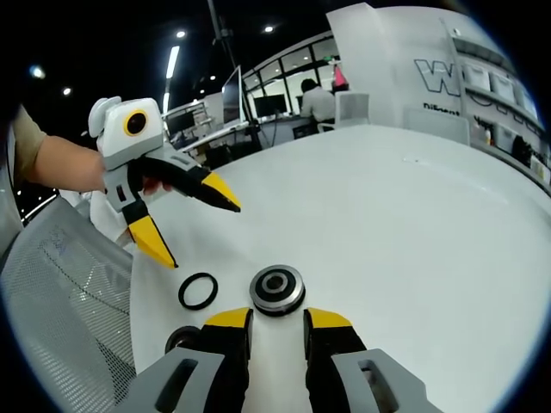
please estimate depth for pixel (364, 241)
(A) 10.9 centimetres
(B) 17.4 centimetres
(B)
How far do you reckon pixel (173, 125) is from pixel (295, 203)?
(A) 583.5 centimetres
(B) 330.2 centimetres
(B)
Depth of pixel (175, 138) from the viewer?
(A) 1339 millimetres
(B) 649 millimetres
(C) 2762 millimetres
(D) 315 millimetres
(C)
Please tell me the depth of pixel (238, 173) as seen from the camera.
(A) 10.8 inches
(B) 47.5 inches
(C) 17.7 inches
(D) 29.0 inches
(C)
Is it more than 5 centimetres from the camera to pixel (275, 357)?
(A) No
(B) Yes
(B)
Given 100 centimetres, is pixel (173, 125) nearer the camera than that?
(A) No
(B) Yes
(A)
